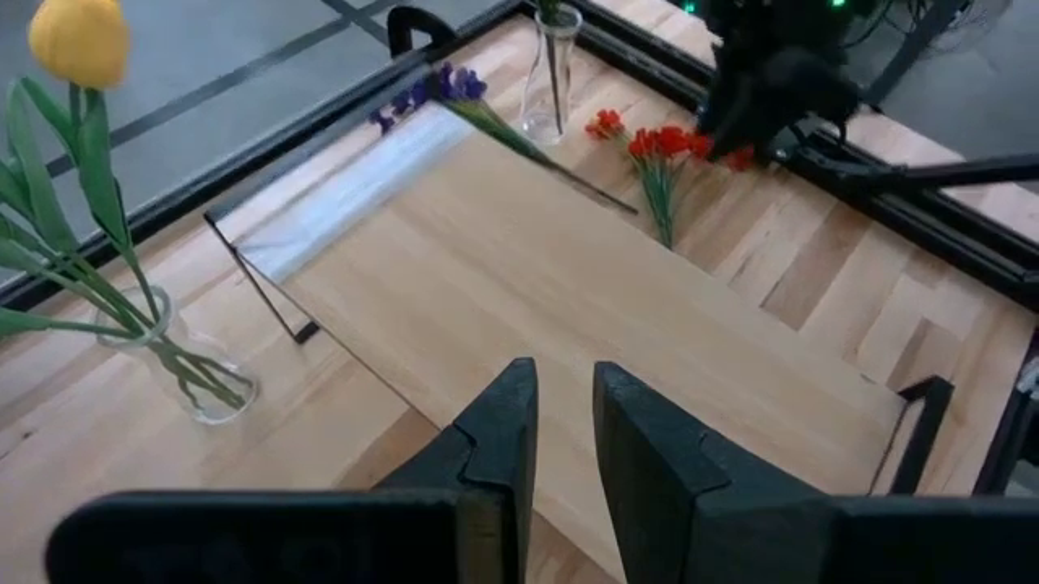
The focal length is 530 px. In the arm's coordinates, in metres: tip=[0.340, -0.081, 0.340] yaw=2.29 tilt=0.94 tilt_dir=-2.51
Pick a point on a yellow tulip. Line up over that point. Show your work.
Yellow tulip: pixel (77, 26)
Spot straight below the gripper: (485, 571)
Offset right in the image ~ -0.197 m
Offset up in the image ~ 0.174 m
Image right, in the arm's axes = (cos(yaw), sin(yaw)) = (cos(2.29), sin(2.29)) = (-0.659, 0.752)
Image up, in the arm's axes = (-sin(yaw), cos(yaw)) = (-0.752, -0.659)
Move = offset right * image right + offset up * image up = -0.197 * (-0.659, 0.752) + 0.174 * (-0.752, -0.659) = (-0.001, -0.263) m
New position = tip + move = (0.340, -0.081) + (-0.001, -0.263) = (0.339, -0.344) m
Length of the move = sqrt((-0.001)**2 + (-0.263)**2) = 0.263 m
Already lined up (within 0.02 m)? 0.263 >= 0.02, so no
